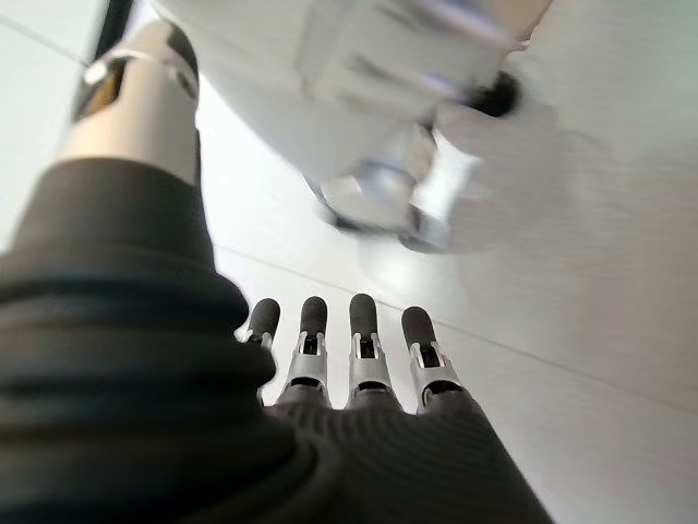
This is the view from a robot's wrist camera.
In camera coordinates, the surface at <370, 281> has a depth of 0.560 m.
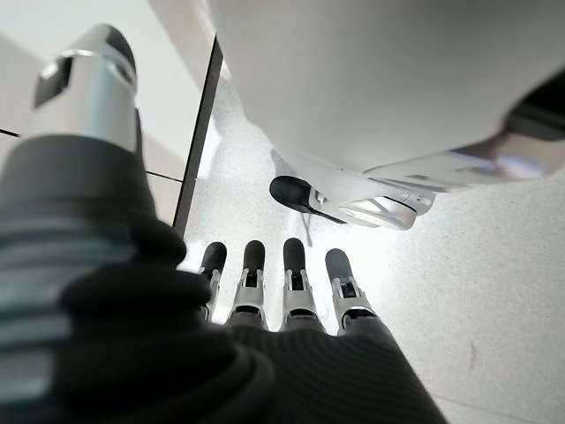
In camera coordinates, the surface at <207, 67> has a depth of 0.549 m.
